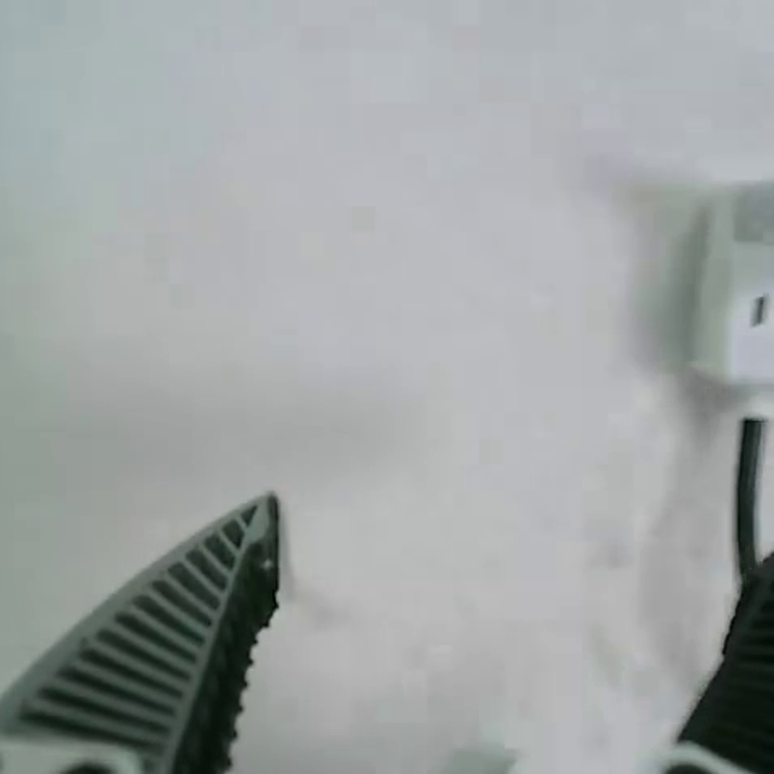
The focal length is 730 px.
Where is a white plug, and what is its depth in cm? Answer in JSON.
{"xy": [766, 331], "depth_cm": 17.4}
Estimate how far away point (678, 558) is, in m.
0.189
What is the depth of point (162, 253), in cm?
19.5
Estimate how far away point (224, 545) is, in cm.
11.2
